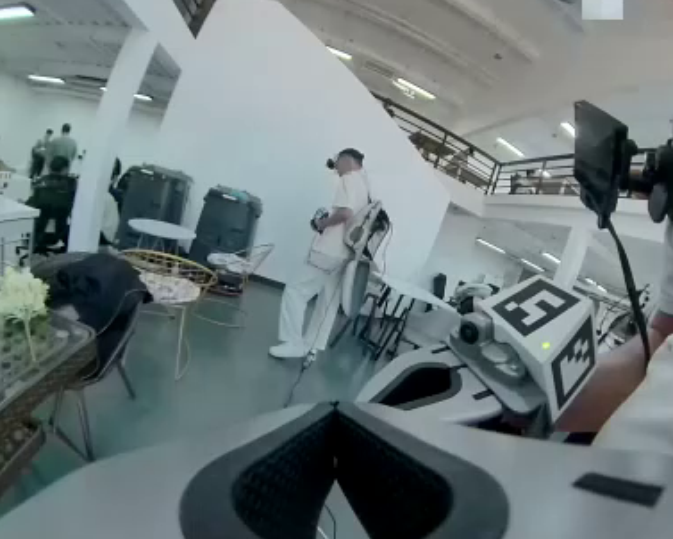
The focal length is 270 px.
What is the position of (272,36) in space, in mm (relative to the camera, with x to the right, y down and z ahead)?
(-816, -3063, 2833)

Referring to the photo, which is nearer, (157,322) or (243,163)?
(157,322)

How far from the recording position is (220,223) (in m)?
2.622

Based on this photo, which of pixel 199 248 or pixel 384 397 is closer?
pixel 384 397

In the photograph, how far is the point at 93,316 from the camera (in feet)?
2.586

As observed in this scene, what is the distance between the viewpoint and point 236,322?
7.611ft

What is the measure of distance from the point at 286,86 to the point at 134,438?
12.391ft

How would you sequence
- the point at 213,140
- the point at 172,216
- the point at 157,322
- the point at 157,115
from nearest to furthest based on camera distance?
the point at 157,322 → the point at 172,216 → the point at 213,140 → the point at 157,115

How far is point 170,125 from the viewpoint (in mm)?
2822

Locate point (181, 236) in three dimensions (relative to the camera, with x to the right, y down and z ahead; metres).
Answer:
(-1.094, -0.237, 1.733)

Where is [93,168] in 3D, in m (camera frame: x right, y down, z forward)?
(-2.336, -0.990, 1.971)

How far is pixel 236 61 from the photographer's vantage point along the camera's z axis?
2.836 m

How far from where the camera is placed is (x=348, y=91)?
3.198 m

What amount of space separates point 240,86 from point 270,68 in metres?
0.456

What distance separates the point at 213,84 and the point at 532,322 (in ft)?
13.007

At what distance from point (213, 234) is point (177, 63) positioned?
229.6cm

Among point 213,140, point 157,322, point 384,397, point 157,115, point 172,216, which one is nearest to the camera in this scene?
point 384,397

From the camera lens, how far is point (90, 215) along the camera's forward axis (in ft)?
6.760

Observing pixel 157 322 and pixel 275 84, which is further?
pixel 275 84

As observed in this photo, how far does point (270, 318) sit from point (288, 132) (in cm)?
230.4

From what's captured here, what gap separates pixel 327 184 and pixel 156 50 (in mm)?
2657

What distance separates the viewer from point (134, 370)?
126.8 cm

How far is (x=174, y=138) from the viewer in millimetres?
2869
